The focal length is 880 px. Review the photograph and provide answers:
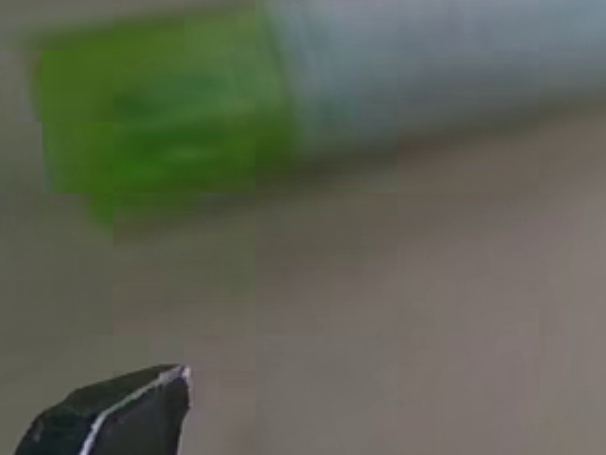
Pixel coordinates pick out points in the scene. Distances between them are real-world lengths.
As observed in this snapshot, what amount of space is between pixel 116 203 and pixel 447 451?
0.059 metres

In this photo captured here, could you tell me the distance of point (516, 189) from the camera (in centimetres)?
13.9

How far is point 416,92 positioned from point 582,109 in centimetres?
3.5

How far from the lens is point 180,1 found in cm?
15.1

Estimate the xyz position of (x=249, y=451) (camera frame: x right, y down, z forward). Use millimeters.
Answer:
(-7, 28, 109)

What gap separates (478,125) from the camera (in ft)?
0.471

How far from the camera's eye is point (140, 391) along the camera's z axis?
8.6cm

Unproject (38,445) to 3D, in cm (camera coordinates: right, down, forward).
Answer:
(-2.2, 1.8, 7.3)

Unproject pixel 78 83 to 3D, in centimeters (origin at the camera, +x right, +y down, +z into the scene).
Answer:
(-3.1, -2.0, 12.7)

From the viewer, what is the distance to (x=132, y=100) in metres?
0.126

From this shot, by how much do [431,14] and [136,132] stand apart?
0.048 m

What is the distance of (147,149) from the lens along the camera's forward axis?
125 mm

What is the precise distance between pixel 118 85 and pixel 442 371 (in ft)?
0.199

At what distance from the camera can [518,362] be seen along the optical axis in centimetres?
12.1

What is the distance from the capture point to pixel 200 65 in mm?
129

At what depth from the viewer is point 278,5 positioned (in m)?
0.136

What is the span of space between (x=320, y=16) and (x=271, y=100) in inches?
0.67
